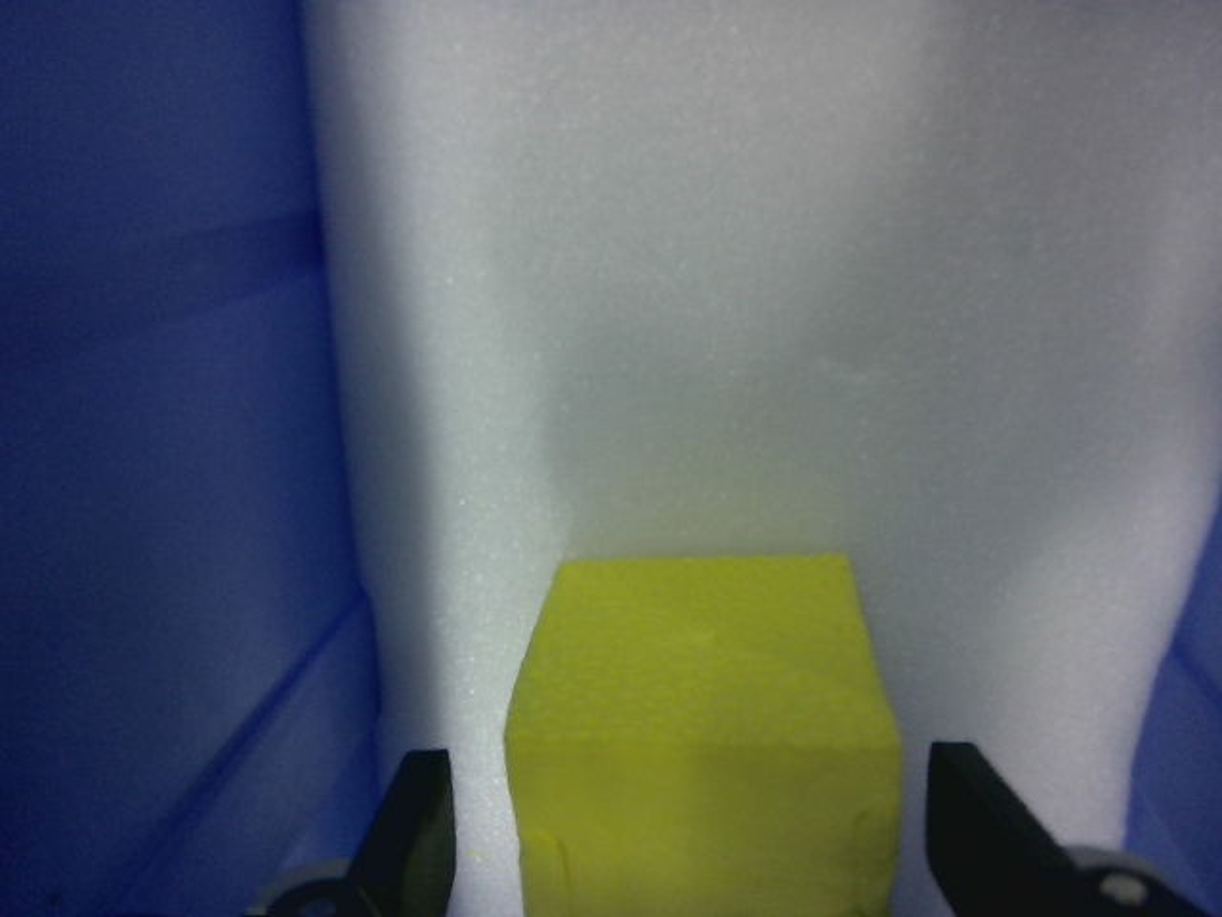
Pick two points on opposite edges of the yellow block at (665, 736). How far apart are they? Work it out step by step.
True span ≈ 5.7 cm
Endpoints: (506, 736), (898, 736)
Span in pixels = 898 − 506 = 392 px
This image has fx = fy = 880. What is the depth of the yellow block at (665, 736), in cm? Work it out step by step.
Distance = focal length × true span ÷ span in pixels = 880 × 5.7 ÷ 392 = 12.8 cm
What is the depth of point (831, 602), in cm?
16.7
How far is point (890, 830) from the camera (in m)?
0.130
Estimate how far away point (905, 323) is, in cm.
16.6
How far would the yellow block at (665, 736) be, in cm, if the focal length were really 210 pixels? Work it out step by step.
Distance = focal length × true span ÷ span in pixels = 210 × 5.7 ÷ 392 = 3.1 cm
